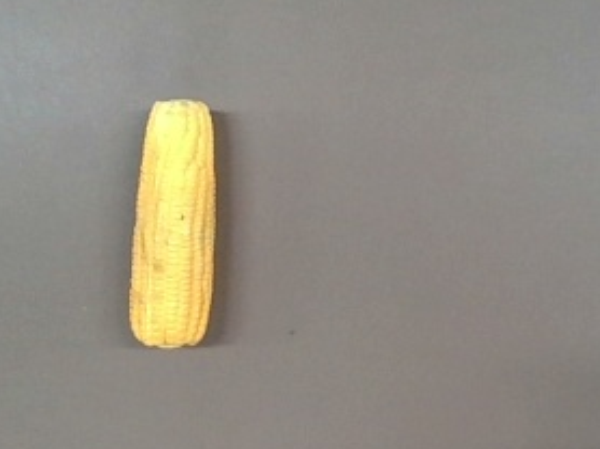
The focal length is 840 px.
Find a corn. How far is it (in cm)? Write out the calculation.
Position in the image: (178, 219)
Endpoints: (169, 347), (179, 101)
Size in pixels = √((179 − 169)² + (347 − 101)²) = 246 px
True size ≈ 15.2 cm
Depth = focal length × true size ÷ size in pixels = 840 × 15.2 ÷ 246 = 51.9 cm
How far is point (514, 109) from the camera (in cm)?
54.5
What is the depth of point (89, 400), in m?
0.58
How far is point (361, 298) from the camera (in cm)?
56.5
